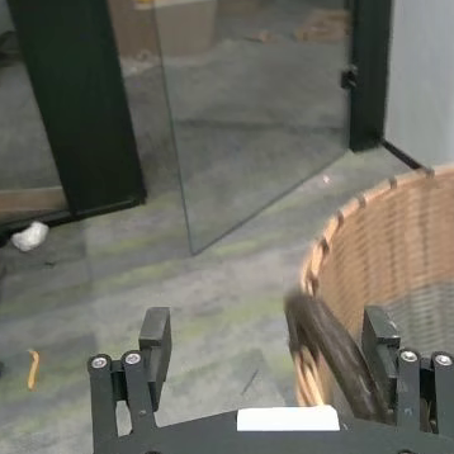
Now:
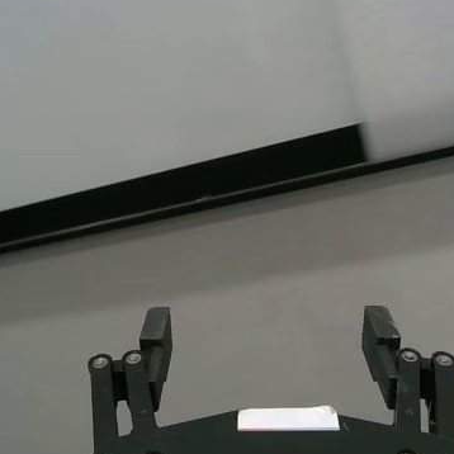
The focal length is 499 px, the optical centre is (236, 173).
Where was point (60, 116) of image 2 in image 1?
out of view
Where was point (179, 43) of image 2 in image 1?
out of view
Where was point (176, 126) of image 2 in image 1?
out of view
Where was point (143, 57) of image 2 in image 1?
out of view
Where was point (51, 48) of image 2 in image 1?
out of view
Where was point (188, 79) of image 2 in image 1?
out of view
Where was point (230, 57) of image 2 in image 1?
out of view
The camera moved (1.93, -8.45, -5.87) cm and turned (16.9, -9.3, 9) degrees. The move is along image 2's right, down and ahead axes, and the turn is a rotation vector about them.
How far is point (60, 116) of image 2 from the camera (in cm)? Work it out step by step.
Match in image 1: out of view, so can't triangulate
Depth by eye ≈ 50.8 cm
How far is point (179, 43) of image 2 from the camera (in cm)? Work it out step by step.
Match in image 1: out of view, so can't triangulate
Depth by eye ≈ 48.7 cm
